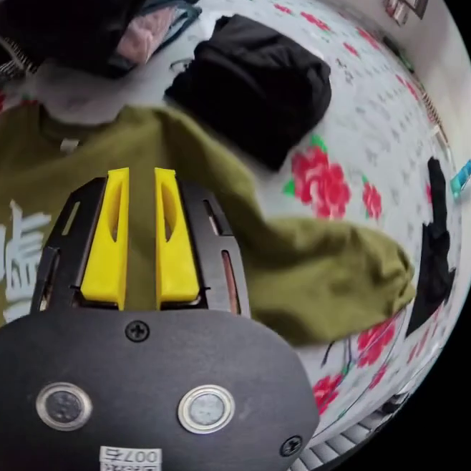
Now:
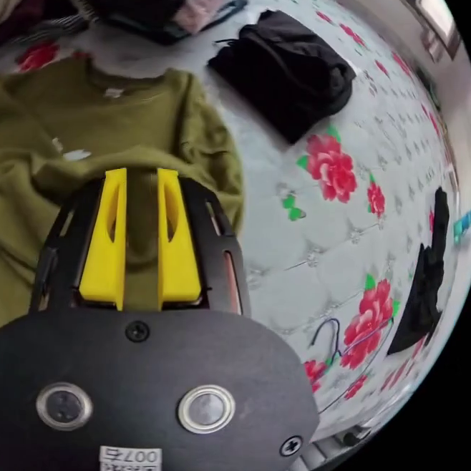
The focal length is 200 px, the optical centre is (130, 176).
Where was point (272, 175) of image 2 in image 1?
hidden
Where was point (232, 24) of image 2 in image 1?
[187, 39]
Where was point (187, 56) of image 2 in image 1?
[143, 88]
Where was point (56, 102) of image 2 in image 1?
[6, 167]
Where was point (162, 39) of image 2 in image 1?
[111, 72]
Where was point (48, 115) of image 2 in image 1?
[0, 184]
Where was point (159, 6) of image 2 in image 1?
[97, 40]
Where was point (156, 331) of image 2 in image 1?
on the gripper
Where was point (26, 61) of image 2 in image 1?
out of view
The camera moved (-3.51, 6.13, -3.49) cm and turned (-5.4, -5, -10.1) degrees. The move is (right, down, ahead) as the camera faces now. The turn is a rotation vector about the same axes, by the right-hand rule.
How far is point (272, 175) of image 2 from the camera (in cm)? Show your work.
In image 1: hidden, so can't triangulate
Depth by eye ≈ 26.1 cm
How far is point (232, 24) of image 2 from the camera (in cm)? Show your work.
In image 1: (187, 39)
Lens distortion: too large to triangulate
Depth by eye ≈ 38.3 cm
